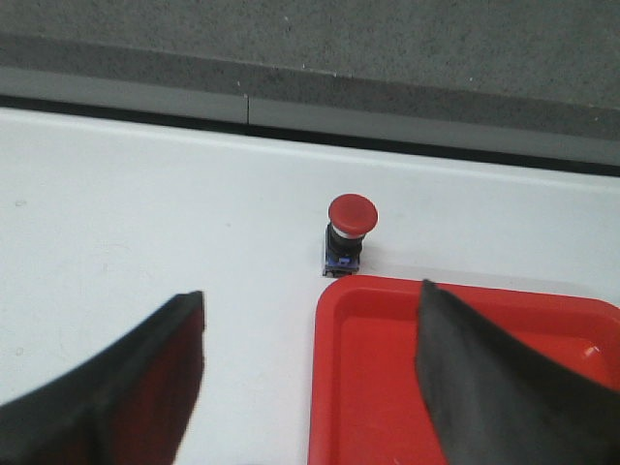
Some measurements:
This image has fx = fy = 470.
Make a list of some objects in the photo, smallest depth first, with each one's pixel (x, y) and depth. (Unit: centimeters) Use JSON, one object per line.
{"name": "red plastic tray", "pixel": [368, 408], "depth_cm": 35.1}
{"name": "small bottle with red cap", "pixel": [352, 216], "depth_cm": 36.5}

